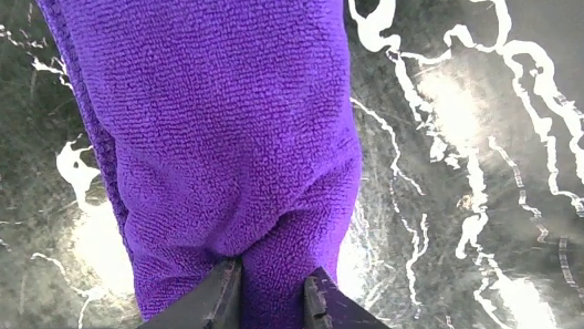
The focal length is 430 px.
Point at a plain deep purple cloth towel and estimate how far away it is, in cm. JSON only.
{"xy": [205, 52], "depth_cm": 11.1}
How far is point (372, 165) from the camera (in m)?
0.19
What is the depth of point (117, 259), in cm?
17.4
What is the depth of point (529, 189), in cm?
20.3
